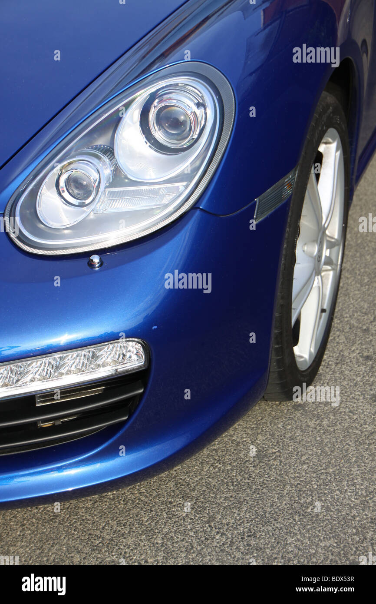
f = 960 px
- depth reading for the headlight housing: 1.50 m
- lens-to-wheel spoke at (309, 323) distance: 1.90 m
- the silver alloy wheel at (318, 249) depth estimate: 1.88 m
